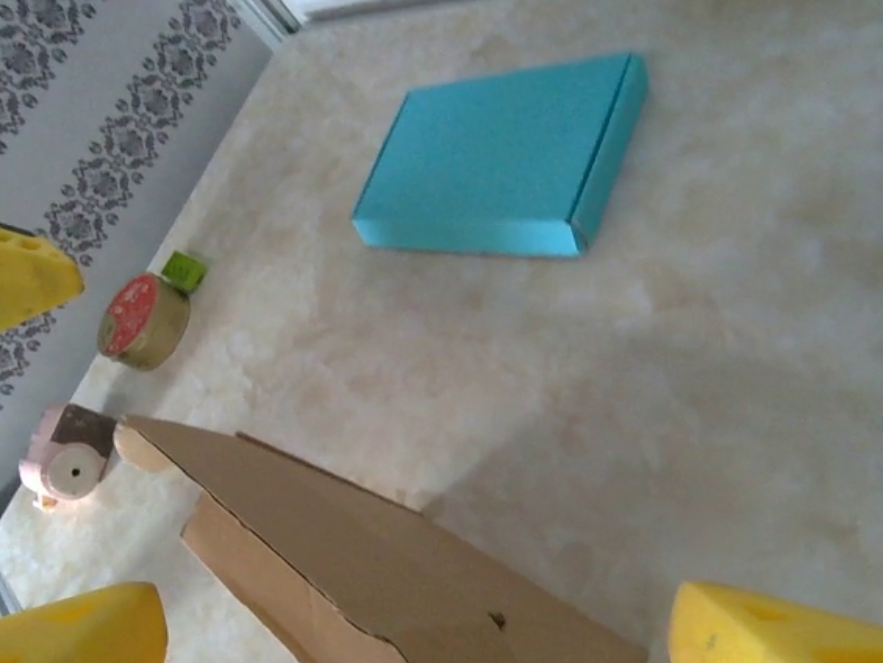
Q: Determine the lateral and vertical displacement of the end effector required to align it with the cardboard box seen at (447, 652) in the gripper's own frame.
[a] right: 0.7 centimeters and down: 4.6 centimeters
[b] right: 0.7 centimeters and up: 4.6 centimeters
A: [a]
Q: State whether the blue box seen at (496, 163) appears left or right of the gripper.
[a] right
[b] left
A: [a]
Q: How far does the hand need to go straight ahead to be even with the cardboard box seen at (447, 652)?
[a] 3.2 centimeters
[b] 1.7 centimeters
A: [a]
Q: Camera-to-blue box seen at (496, 163) range?
[a] 65.5 centimeters
[b] 27.0 centimeters
[c] 42.0 centimeters
A: [c]
